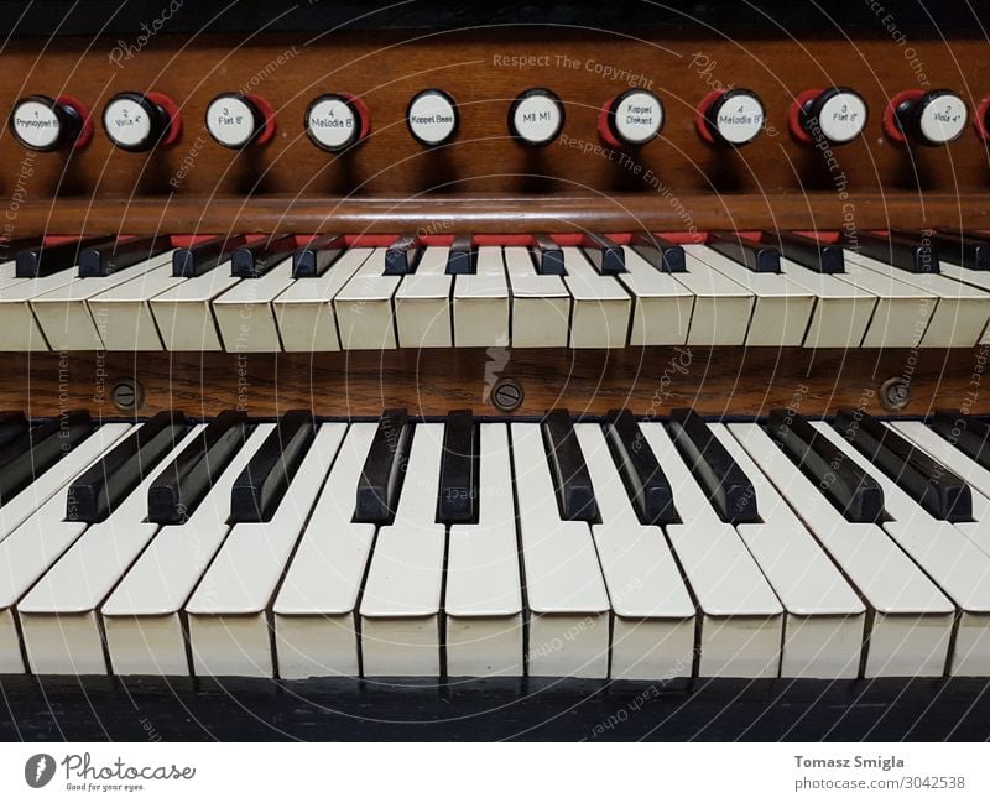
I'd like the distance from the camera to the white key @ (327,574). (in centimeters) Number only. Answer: 28.9
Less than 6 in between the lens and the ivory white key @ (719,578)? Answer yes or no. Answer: No
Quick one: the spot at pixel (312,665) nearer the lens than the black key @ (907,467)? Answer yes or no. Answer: Yes
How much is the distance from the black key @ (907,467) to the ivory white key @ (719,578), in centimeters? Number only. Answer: 10.3
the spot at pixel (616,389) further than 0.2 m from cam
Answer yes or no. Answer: Yes
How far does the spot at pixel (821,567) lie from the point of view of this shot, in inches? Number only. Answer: 11.5
